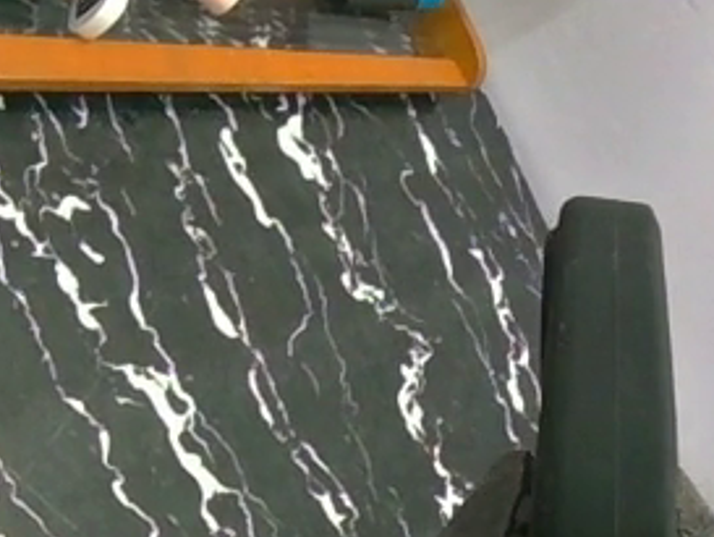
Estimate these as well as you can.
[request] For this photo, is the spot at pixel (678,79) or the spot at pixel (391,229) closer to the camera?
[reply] the spot at pixel (391,229)
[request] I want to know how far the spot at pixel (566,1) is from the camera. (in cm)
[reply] about 81.0 centimeters
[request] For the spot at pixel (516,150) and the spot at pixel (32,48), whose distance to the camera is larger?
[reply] the spot at pixel (516,150)
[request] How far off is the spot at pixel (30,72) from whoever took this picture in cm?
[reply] about 47.4 centimeters
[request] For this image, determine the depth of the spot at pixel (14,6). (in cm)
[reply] about 50.6 centimeters
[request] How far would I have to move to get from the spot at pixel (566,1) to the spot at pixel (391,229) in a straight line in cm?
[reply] about 26.4 centimeters
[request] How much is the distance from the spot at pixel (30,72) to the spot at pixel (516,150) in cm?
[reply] about 43.7 centimeters
